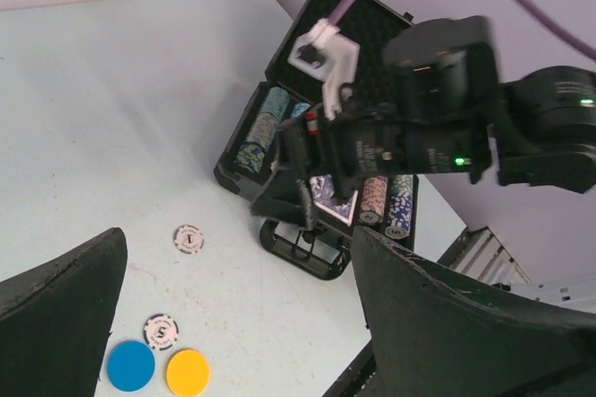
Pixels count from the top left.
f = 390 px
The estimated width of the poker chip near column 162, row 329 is 0.040 m.
